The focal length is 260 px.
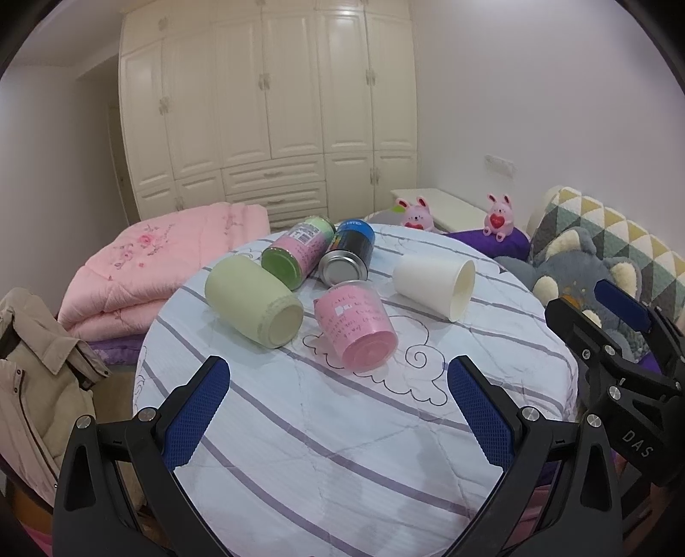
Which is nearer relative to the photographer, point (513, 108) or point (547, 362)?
point (547, 362)

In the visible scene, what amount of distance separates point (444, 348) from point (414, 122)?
2.131 m

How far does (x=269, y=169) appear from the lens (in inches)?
70.98

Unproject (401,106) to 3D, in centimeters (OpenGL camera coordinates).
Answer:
(51.6, 139.0, -172.0)

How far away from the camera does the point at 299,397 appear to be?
0.214 m

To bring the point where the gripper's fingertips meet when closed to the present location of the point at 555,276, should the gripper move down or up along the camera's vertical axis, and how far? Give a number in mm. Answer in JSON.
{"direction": "up", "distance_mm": 50}

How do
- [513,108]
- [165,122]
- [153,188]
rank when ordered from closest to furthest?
[513,108]
[165,122]
[153,188]

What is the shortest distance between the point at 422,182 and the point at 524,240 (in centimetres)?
138.3

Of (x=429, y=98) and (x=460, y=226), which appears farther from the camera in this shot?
(x=429, y=98)

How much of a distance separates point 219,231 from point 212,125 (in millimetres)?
1081

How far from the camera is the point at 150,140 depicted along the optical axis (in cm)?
141.9

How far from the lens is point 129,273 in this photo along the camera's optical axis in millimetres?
720

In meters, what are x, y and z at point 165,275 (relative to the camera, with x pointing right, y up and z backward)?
(-0.559, 0.019, -0.733)

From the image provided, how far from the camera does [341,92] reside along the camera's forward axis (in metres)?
1.591

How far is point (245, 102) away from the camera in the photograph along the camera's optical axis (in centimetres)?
149.0

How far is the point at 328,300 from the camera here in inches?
9.64

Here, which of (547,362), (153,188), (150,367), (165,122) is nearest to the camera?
(547,362)

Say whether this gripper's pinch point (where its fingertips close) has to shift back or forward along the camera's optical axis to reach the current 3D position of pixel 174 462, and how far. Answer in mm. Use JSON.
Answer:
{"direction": "back", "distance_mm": 75}

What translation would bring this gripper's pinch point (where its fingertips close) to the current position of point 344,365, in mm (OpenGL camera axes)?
(7, -39, -95)

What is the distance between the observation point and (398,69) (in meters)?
1.533

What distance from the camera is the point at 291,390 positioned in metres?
0.220

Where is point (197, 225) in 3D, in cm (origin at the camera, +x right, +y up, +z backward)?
(-67.0, 27.1, -112.6)

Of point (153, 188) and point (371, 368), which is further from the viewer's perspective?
point (153, 188)

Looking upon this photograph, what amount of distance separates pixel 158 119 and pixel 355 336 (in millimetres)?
2171

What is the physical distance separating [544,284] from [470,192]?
41.25 inches

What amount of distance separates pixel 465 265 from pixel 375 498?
0.236m

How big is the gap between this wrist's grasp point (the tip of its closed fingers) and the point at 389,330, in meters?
0.099
